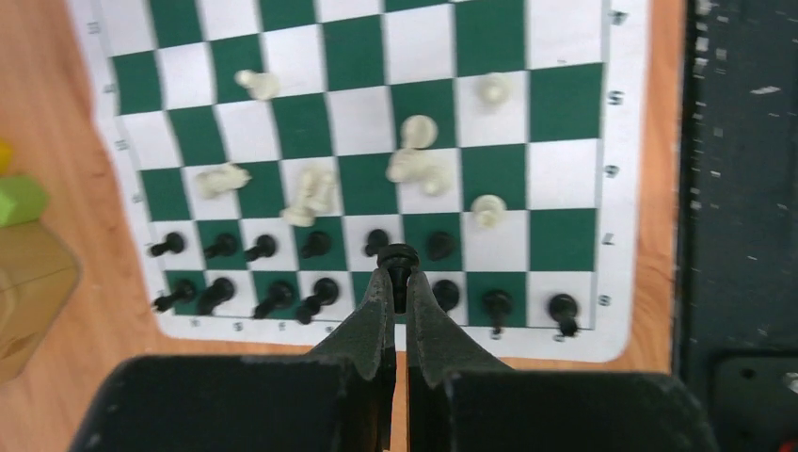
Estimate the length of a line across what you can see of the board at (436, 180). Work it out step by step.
Actual span ~ 33.3 cm
Endpoints: (119, 180), (638, 180)
Apparent span = 638 - 119 = 519 px
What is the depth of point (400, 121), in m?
0.230
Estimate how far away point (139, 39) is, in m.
0.252
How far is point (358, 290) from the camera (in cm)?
26.7
